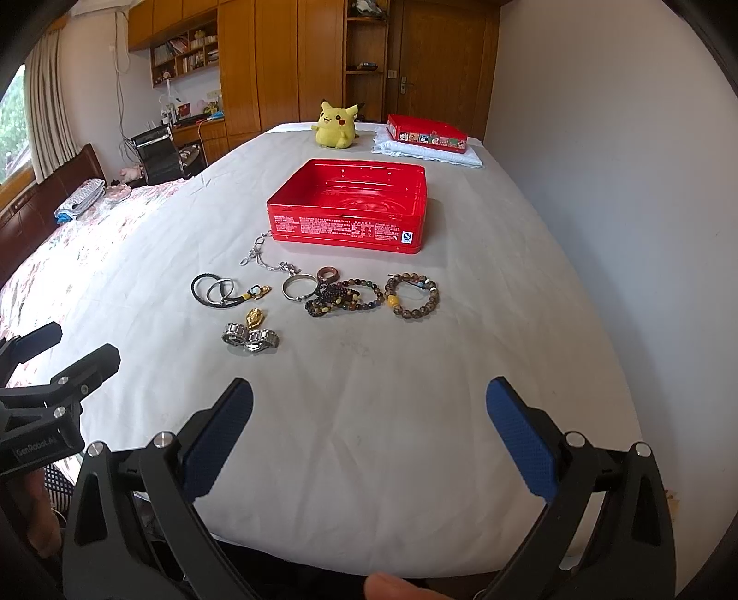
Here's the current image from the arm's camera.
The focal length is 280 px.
In this image, the depth of pixel (x=343, y=188) is roughly 58.1 centimeters.
The distance between the lens and pixel (x=141, y=272) is 38.2 centimeters.
The photo places pixel (x=241, y=241) at a depth of 43.8 centimeters.
The camera sees pixel (x=331, y=180) at a depth of 57.6 centimeters.
Pixel (x=358, y=402) and pixel (x=343, y=188) sit about 47.3 centimeters from each other.
Of pixel (x=470, y=84) and pixel (x=358, y=402), the one in front from the camera's view is pixel (x=358, y=402).
